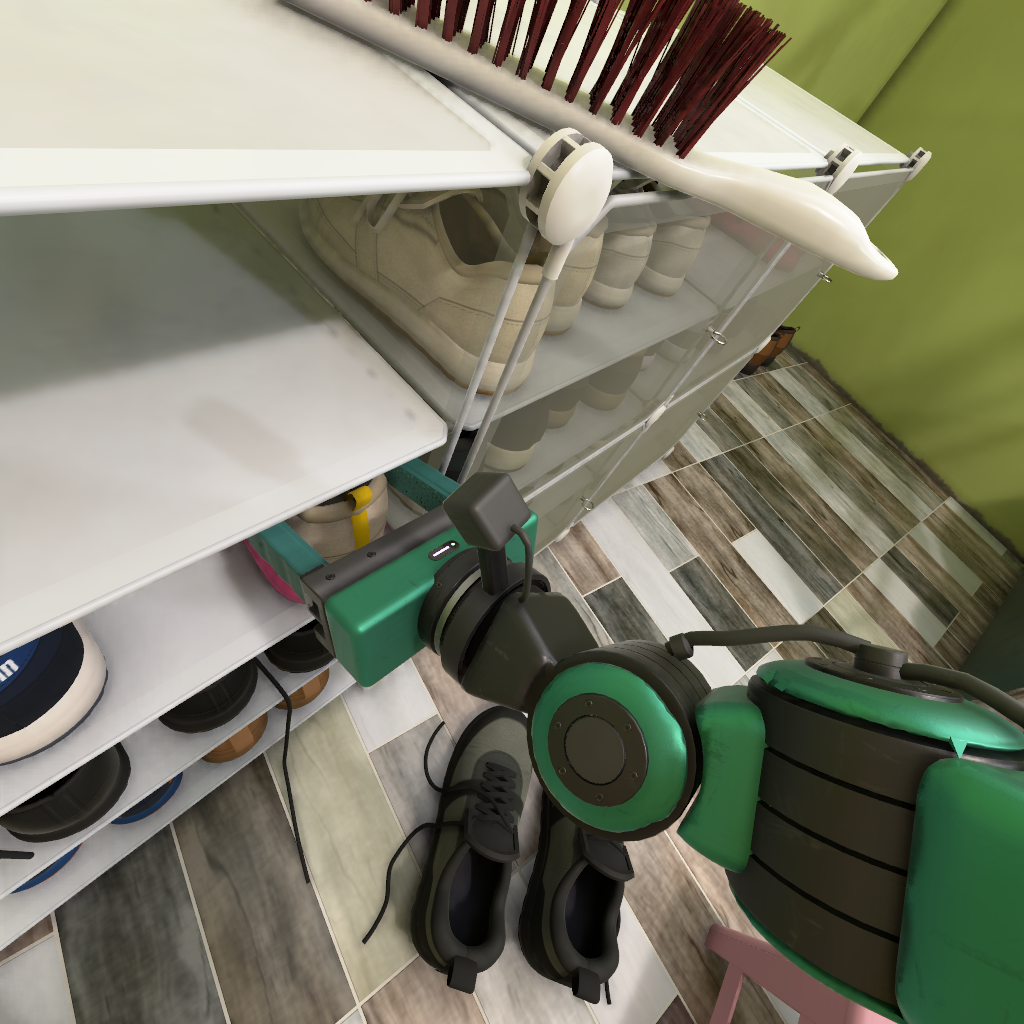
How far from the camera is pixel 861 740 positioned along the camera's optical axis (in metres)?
0.149

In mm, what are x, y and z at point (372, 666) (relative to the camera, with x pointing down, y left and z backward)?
(75, 68, -246)

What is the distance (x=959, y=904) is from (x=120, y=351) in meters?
0.406

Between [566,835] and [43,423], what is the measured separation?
0.646 meters

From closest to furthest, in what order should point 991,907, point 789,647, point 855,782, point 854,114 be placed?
point 991,907 < point 855,782 < point 789,647 < point 854,114

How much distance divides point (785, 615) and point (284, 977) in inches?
40.00

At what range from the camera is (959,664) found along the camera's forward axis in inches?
46.23

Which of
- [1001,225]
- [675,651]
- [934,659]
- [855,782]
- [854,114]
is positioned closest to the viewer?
[855,782]

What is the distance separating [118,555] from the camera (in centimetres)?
21.9

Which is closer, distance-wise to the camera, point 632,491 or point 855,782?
point 855,782

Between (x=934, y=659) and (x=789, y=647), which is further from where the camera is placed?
(x=934, y=659)

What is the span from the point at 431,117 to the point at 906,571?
1.572 m

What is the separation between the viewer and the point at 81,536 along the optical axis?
0.219 meters

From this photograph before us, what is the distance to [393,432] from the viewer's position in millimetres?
313

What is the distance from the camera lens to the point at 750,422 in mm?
1482

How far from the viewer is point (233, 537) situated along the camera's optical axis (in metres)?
0.241

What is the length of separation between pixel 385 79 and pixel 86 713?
375mm

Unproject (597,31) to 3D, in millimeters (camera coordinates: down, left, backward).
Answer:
(-195, -35, -205)

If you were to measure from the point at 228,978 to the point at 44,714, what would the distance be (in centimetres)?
42.6

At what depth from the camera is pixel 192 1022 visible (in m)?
0.481

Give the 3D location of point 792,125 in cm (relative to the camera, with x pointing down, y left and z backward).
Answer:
(-40.1, -29.1, -52.3)

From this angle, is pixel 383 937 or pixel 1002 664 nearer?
pixel 383 937

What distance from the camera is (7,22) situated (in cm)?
13.5
